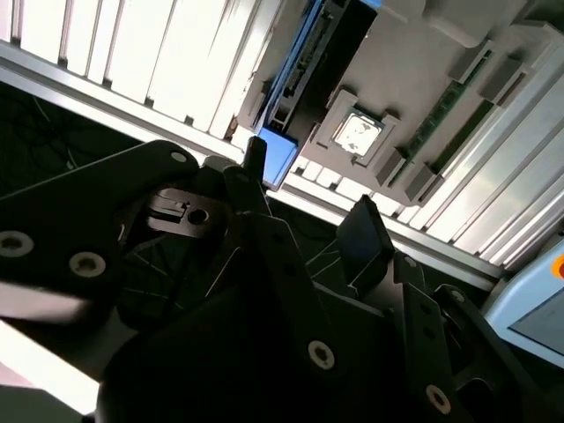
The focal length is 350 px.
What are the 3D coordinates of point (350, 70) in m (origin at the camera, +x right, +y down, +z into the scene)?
(0.060, -0.119, 0.298)

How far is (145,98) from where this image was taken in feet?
1.059

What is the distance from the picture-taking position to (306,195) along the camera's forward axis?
37.5 cm

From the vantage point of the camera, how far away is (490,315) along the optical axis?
417 mm

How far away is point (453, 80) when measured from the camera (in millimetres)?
298

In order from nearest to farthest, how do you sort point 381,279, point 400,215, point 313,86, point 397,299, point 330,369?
point 330,369 < point 397,299 < point 381,279 < point 313,86 < point 400,215

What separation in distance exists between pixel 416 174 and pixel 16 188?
1.483 meters

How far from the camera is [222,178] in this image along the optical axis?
0.370 feet

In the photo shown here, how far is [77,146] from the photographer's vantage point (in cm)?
122.0

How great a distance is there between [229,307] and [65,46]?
32.8cm

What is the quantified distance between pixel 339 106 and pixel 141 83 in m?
0.180

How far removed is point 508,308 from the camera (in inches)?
16.09

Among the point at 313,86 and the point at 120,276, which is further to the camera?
the point at 313,86

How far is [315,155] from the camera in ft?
1.113

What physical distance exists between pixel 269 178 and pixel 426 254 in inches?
11.62

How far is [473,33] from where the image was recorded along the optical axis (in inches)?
6.29

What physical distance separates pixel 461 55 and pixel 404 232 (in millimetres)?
189

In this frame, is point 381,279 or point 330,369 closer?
point 330,369

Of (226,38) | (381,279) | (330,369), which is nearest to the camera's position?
(330,369)

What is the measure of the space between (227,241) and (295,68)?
10.2cm

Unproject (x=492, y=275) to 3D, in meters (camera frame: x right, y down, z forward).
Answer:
(0.261, 0.081, 0.427)

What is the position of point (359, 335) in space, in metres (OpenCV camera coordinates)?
(0.019, 0.030, 0.083)

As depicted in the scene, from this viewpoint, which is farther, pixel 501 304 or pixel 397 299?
pixel 501 304
